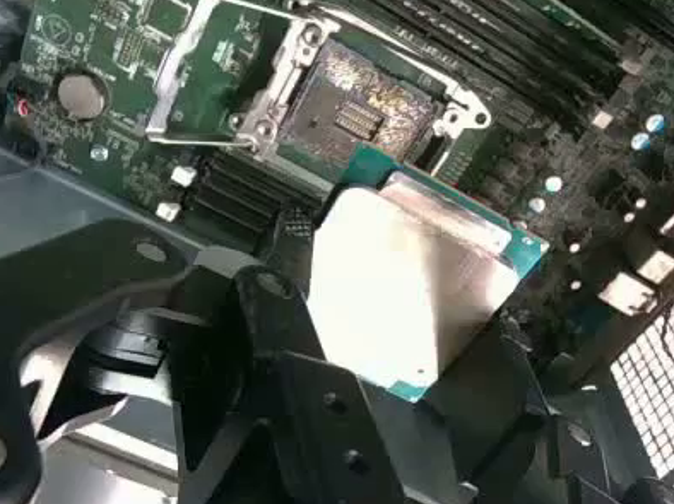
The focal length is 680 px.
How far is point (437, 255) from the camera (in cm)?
13.8
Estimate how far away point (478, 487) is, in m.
0.12
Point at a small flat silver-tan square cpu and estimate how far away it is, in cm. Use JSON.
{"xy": [409, 289], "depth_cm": 14.3}
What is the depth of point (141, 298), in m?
0.10
